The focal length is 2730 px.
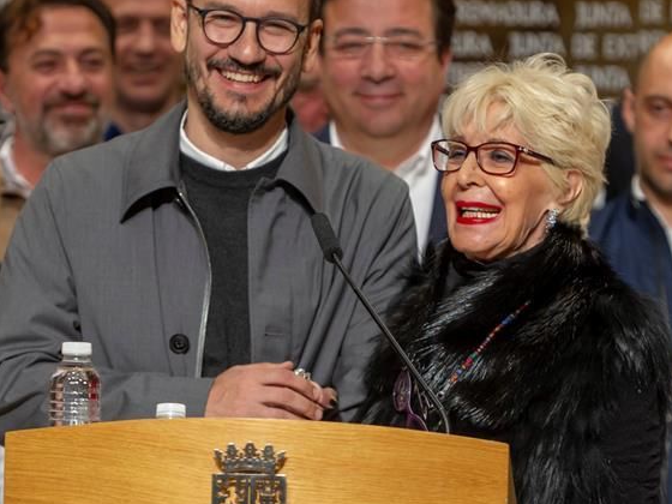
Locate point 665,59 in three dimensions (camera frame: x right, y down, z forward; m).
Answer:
(0.90, -0.53, 7.44)

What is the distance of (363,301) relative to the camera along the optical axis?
4468mm

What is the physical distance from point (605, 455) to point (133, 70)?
4296 mm

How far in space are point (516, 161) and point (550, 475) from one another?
2.28 feet

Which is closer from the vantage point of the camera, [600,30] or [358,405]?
[358,405]

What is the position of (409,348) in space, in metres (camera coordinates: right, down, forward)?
(0.13, 0.17, 4.88)

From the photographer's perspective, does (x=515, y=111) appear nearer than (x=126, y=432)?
No

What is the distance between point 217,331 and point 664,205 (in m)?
2.57

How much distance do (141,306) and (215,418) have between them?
45.0 inches

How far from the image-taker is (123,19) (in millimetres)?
8579

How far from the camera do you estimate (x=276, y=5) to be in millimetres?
5003

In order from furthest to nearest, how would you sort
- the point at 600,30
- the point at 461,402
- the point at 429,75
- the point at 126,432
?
1. the point at 600,30
2. the point at 429,75
3. the point at 461,402
4. the point at 126,432

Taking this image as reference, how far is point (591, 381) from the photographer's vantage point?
454 cm

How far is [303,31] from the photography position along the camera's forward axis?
5.07m

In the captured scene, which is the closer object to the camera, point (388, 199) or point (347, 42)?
point (388, 199)

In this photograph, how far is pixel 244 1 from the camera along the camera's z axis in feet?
16.4

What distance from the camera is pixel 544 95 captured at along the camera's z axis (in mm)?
4934

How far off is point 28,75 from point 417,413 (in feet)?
10.8

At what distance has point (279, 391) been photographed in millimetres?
4447

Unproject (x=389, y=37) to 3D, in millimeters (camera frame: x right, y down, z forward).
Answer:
(141, -567, 7227)

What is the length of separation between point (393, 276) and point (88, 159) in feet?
2.03

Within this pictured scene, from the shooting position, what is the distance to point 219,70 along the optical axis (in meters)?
5.03

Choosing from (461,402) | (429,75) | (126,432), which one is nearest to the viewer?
(126,432)
